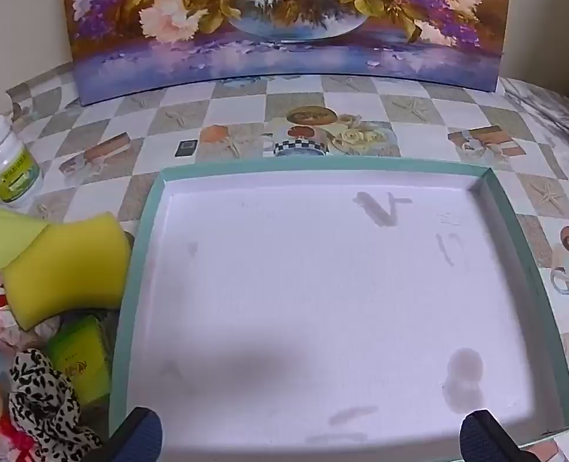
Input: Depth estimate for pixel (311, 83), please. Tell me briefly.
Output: Seen from the camera, pixel (311, 83) lies at a depth of 43.0 cm.
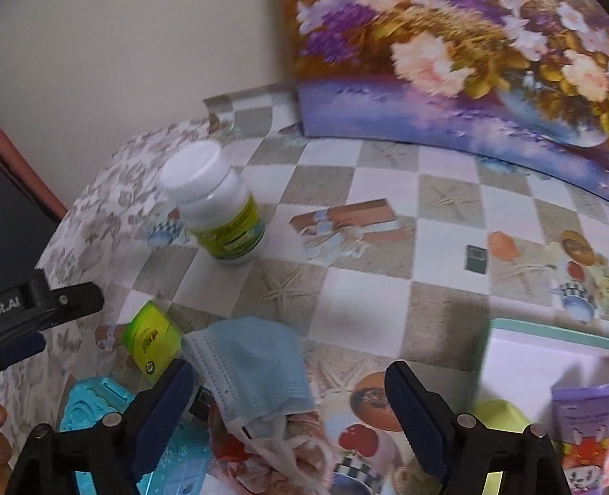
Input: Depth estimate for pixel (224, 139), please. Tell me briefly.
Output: Seen from the camera, pixel (224, 139) lies at a depth of 39.1 cm.
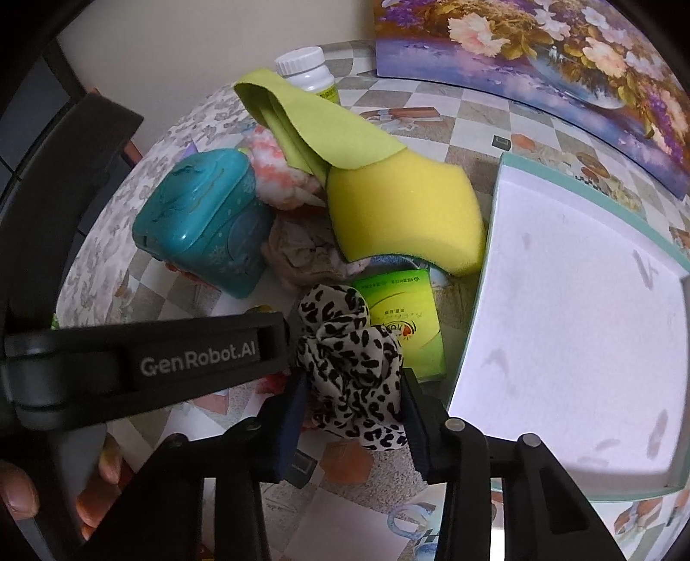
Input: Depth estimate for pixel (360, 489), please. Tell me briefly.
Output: Seen from the camera, pixel (360, 489) lies at a depth of 13.0 cm.
